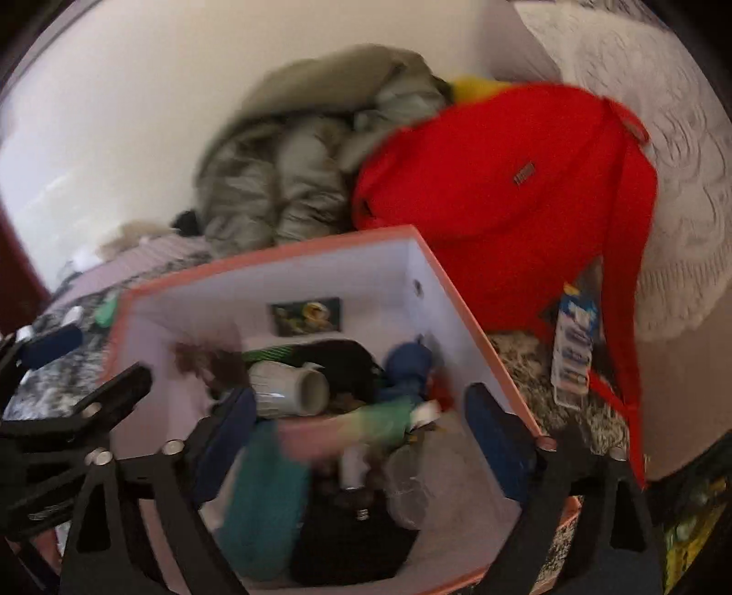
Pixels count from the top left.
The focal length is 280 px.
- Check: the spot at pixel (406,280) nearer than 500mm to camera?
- Yes
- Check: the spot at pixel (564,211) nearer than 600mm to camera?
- Yes
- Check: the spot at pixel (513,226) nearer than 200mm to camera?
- No
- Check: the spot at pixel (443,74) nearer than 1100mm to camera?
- Yes
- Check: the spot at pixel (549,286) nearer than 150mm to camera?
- No
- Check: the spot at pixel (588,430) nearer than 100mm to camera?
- No
